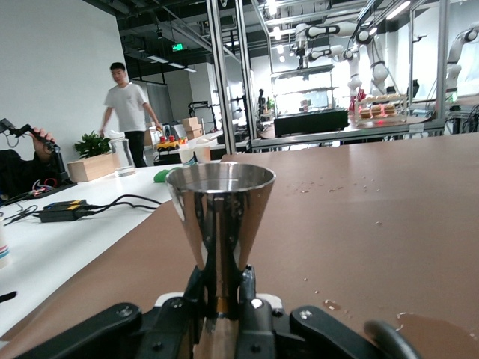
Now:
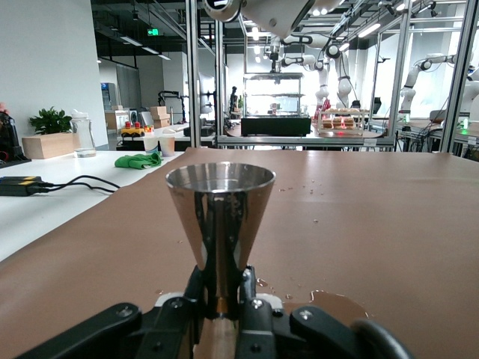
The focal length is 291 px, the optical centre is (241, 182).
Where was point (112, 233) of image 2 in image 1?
[158, 255]
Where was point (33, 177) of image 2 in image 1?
[79, 201]
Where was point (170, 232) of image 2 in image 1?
hidden
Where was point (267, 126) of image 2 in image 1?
[301, 124]
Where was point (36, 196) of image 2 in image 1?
[82, 219]
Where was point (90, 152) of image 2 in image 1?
[130, 170]
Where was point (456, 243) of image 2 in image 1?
out of view
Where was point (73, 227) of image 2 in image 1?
[119, 251]
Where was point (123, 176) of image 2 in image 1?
[163, 192]
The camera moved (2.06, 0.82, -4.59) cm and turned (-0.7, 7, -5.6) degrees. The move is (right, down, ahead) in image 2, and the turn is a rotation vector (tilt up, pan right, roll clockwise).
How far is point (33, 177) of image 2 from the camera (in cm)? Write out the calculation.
Match in image 1: (79, 201)
Lens distortion: small
Without the rotation = (79, 201) rotated by (0.7, -7, 5.6) degrees = (28, 180)
Parallax in x = 28 - 33 = -5 px, too small to triangulate
Estimated depth ≈ 80.0 cm
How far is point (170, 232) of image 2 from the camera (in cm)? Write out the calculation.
Match in image 1: hidden, so can't triangulate
Estimated depth ≈ 50.6 cm
